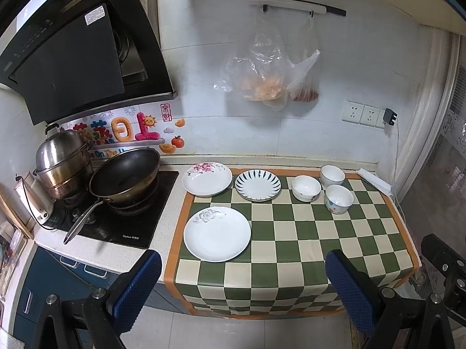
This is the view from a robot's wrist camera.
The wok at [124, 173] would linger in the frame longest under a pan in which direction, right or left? left
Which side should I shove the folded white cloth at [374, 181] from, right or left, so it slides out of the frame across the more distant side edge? right
